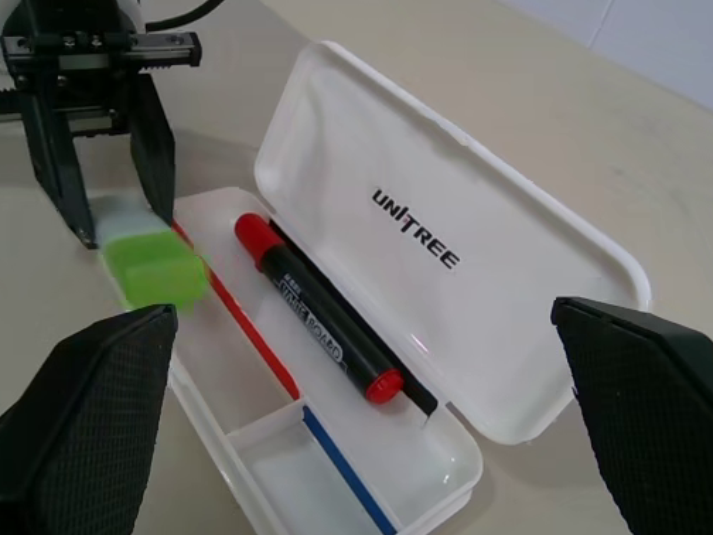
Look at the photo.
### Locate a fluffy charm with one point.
I can't find the fluffy charm in this picture.

### Point to the pencil case, then give the depth in millimeters.
[444, 476], 227 mm

### Find the red marker. Give the pixel, then the depth in millimeters.
[316, 313], 260 mm

### Check whether the distance from the camera to pixel [47, 84] is below 400 mm.
Yep

